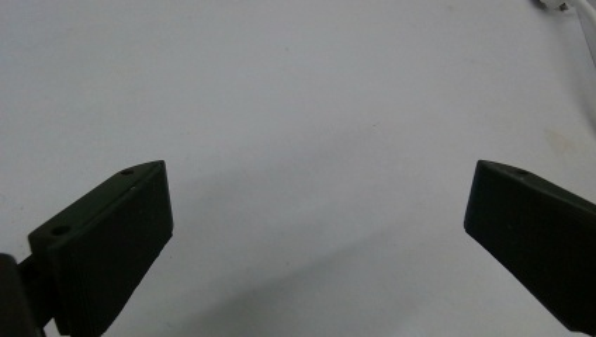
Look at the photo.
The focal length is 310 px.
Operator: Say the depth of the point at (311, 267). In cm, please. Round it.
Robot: Roughly 14 centimetres
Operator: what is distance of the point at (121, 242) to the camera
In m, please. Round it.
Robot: Roughly 0.07 metres
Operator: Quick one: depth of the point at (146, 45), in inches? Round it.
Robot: Roughly 7 inches
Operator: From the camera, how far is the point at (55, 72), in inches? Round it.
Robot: Roughly 7 inches
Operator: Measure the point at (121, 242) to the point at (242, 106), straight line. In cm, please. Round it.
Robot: Roughly 12 centimetres
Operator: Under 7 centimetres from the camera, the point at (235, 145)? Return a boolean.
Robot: False
